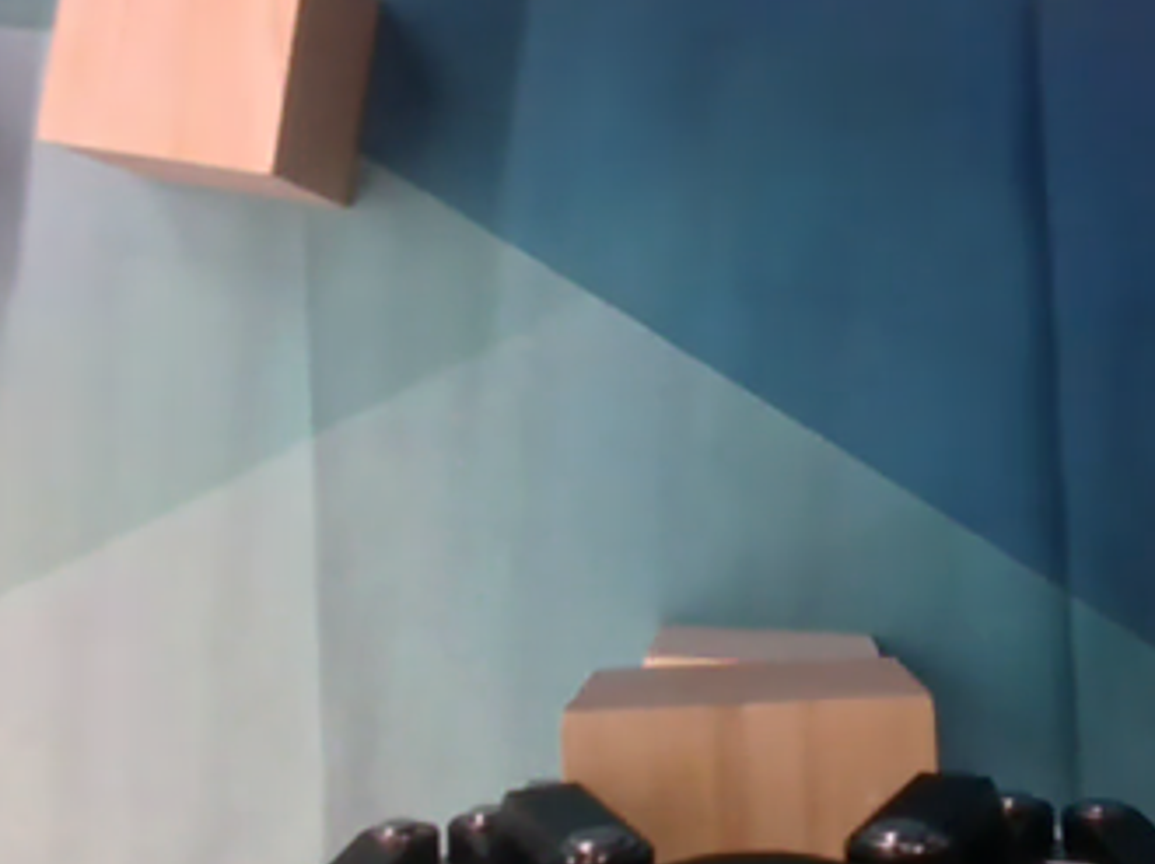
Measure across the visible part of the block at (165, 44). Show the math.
True size ~ 7.7 cm
Endpoints: (54, 29), (366, 73)
Apparent size = sqrt((366 - 54)**2 + (73 - 29)**2) = 315 px
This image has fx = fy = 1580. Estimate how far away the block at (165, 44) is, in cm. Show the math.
Distance from the camera = focal length * true size / apparent size = 1580 * 7.7 / 315 = 38.6 cm
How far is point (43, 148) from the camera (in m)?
0.439
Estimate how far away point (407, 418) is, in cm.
43.5
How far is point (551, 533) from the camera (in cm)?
43.4
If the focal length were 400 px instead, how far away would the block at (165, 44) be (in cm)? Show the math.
Distance from the camera = focal length * true size / apparent size = 400 * 7.7 / 315 = 9.8 cm
